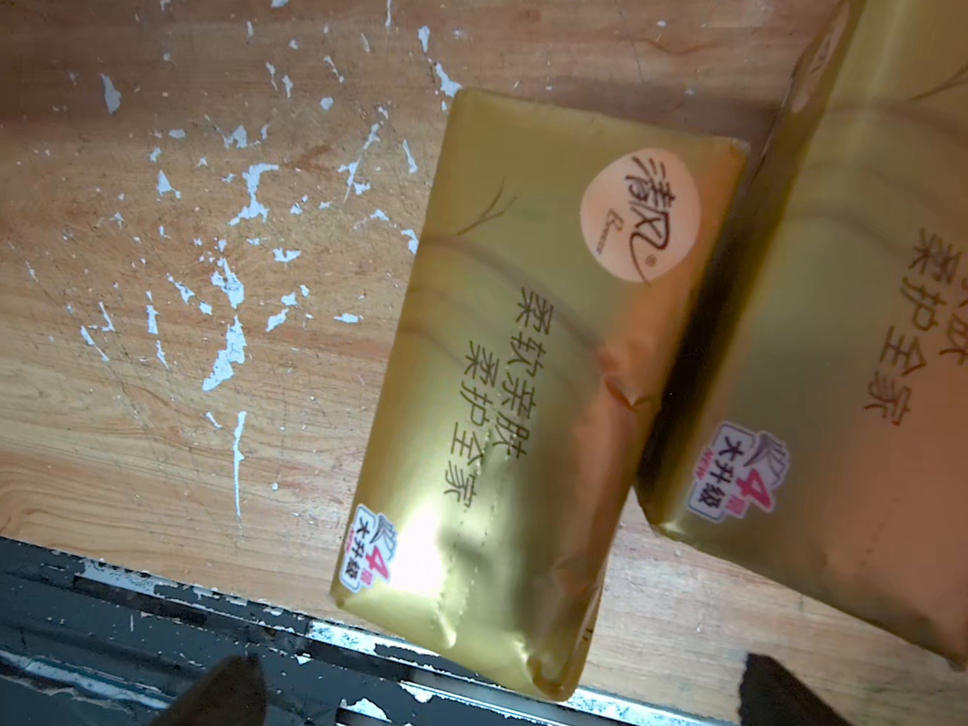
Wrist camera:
true width of the gold tissue packs	3 inches
the gold tissue packs range from camera	5 inches
